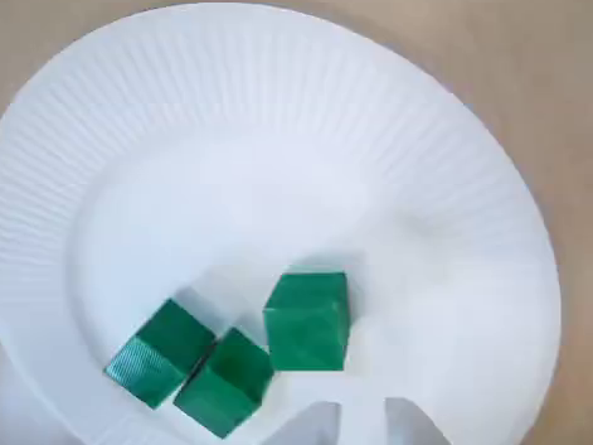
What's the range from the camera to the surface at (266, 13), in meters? 0.112 meters
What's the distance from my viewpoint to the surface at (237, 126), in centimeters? 12.5 centimeters
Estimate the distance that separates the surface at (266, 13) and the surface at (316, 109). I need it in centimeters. 2.6 centimeters
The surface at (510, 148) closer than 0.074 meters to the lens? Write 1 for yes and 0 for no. 0
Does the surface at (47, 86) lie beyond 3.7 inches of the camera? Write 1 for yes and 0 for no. 1
